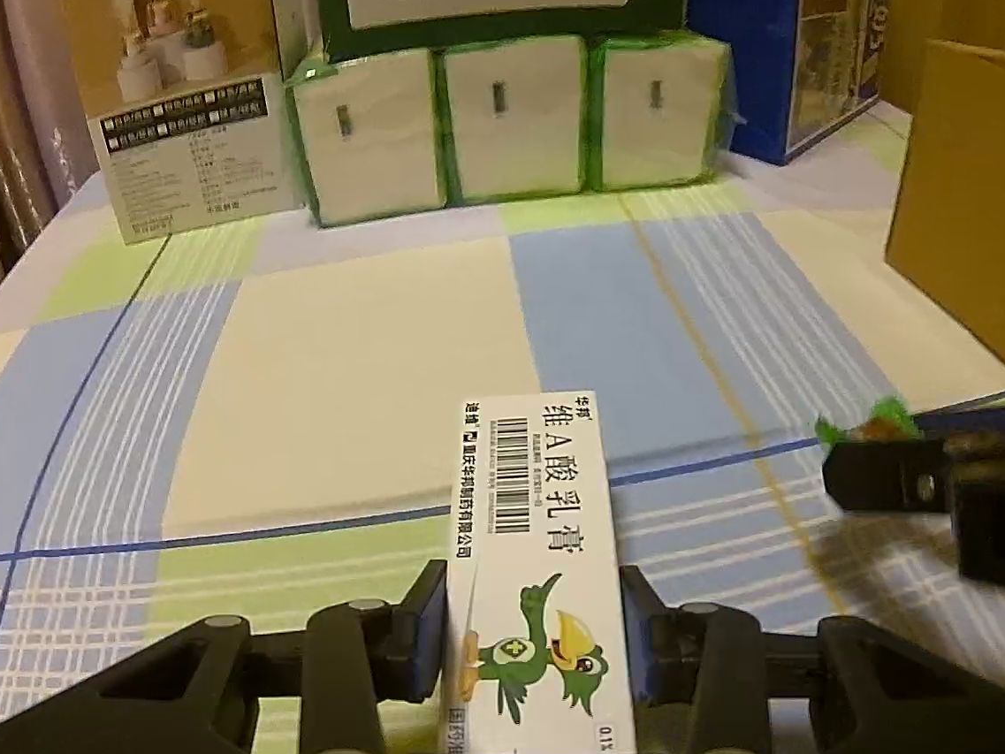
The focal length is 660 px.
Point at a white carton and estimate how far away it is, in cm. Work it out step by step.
Position in the image: (542, 556)
Edge pixels: (448, 578), (619, 573)
Size in the image = √((619 - 448)² + (578 - 573)²) = 171 px
Actual size ≈ 3.7 cm
Depth = focal length × actual size / size in the image = 660 × 3.7 / 171 = 14.3 cm
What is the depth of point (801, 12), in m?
0.343
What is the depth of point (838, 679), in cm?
7.5
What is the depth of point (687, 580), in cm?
19.3
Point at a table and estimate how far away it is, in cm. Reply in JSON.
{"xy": [343, 353], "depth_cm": 27.7}
